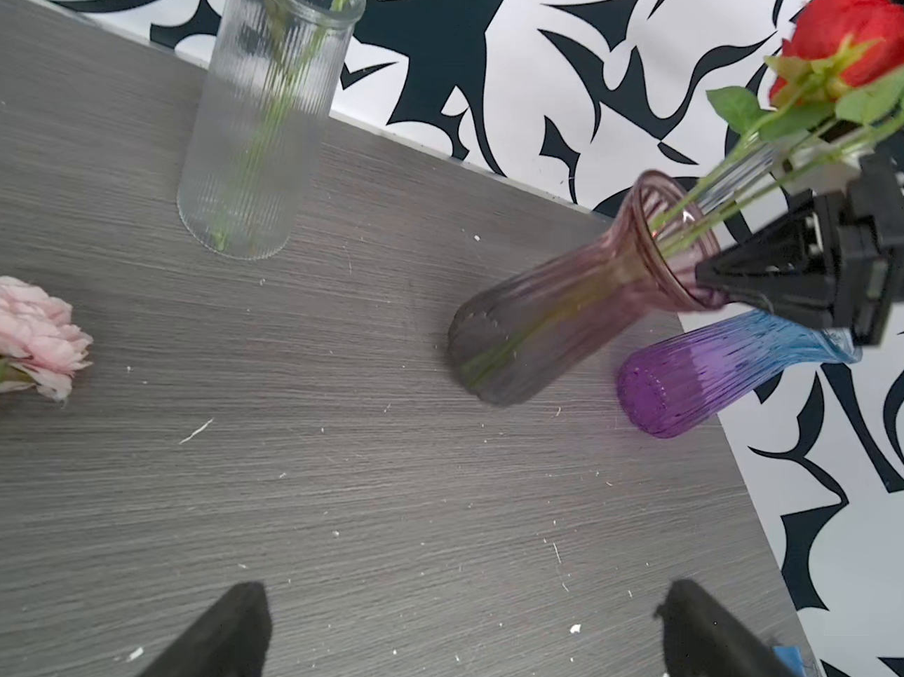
Q1. If a sheet were pulled sideways across the picture so it covered the pink bloom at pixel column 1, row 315 before the vase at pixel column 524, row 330, which side would it come from, right or left?
A1. left

Q2. First claim: the vase is not nearer the camera than the pink bloom. Second claim: the pink bloom is not nearer the camera than the vase. Which is mistaken, the first claim or the second claim?
A2. the second claim

Q3. As the camera sees it, on which side, left or right, is the vase free to be touched without a sideways swipe also catching the pink bloom?
A3. right

Q4. If the true camera distance of the vase were mistakenly recorded as the distance of the pink bloom, would the recorded value for the pink bloom be too low or too high?
A4. too high

